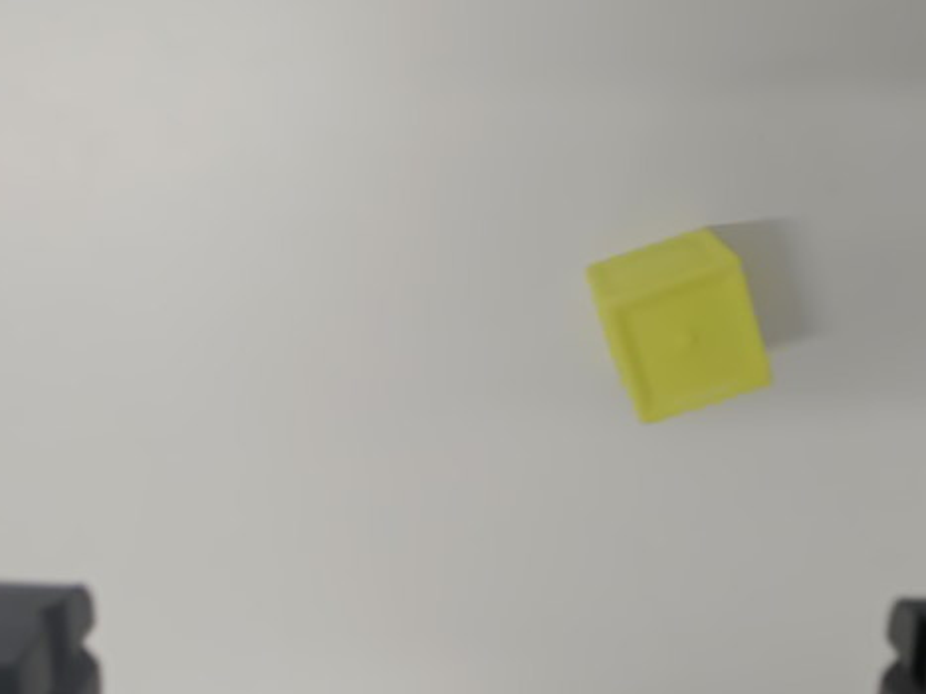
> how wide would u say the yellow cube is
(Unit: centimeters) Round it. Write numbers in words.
Six centimetres.
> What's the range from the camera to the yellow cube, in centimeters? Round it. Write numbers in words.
Thirty-eight centimetres.
